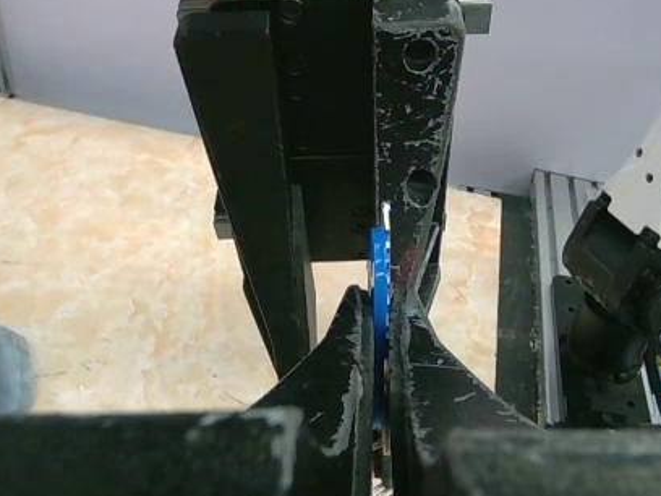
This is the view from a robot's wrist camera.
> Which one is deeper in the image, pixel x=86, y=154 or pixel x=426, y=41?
pixel x=86, y=154
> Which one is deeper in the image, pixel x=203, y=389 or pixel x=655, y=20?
pixel x=655, y=20
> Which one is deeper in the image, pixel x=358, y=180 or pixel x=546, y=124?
pixel x=546, y=124
